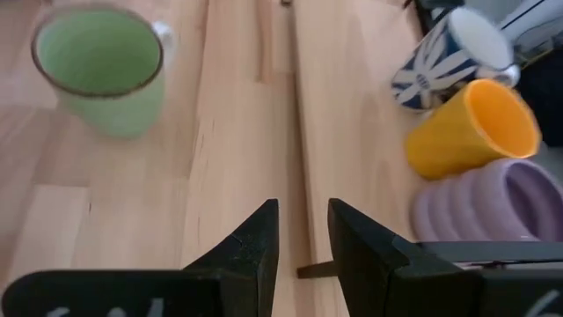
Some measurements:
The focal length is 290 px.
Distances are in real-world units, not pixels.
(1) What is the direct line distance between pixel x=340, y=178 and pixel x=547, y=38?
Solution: 111.4 inches.
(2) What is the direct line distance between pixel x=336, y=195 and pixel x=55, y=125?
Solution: 11.5 inches.
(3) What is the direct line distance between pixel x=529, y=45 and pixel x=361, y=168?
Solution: 110.6 inches.
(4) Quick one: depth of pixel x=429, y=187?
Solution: 12.3 inches.
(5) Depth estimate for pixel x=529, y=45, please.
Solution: 87.5 inches.
